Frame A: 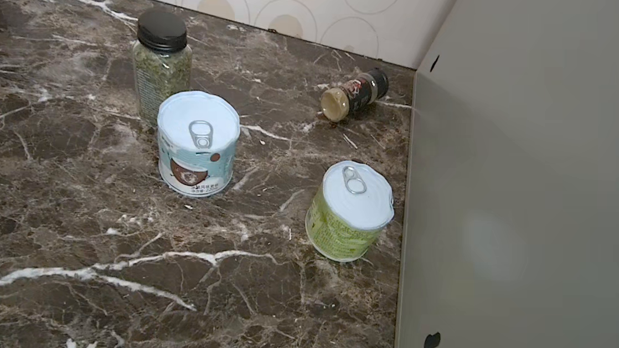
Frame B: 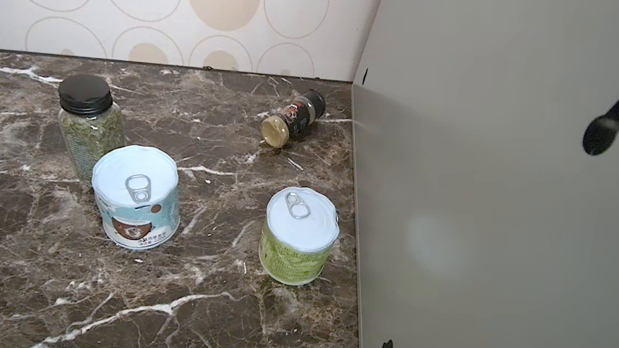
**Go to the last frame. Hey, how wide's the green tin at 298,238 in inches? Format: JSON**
{"answer_in": 2.8}

